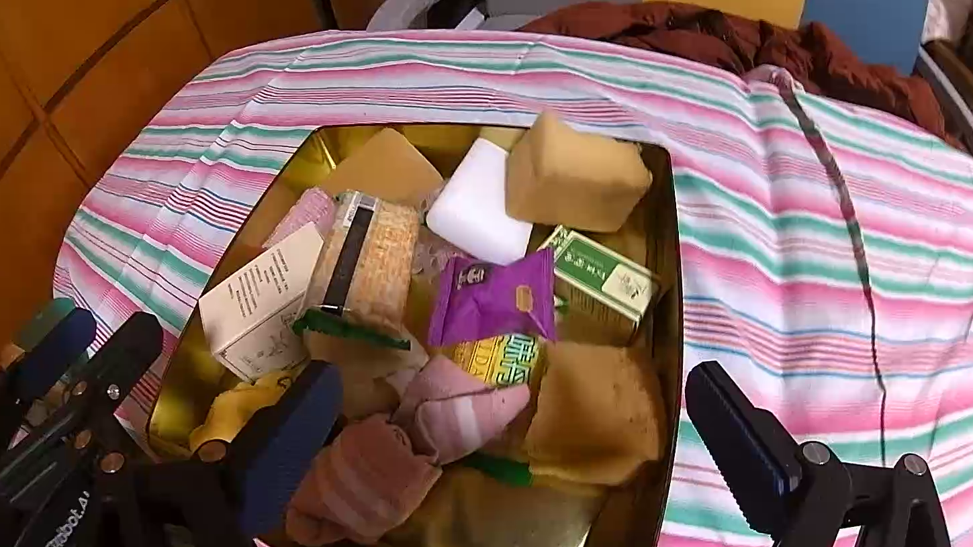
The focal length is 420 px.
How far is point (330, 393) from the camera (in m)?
0.095
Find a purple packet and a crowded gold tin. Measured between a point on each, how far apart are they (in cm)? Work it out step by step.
Purple packet: pixel (494, 294), depth ≈ 19.4 cm
Crowded gold tin: pixel (669, 279), depth ≈ 20.5 cm
Difference in the image plane ≈ 9.0 cm
Depth difference = 20.5 − 19.4 = 1.1 cm
Distance = √(difference in the image plane² + depth difference²) = √(9.0² + 1.1²) = 9.1 cm
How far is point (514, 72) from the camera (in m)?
0.400
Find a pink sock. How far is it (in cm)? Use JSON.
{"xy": [468, 409], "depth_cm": 17.2}
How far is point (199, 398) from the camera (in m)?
0.198
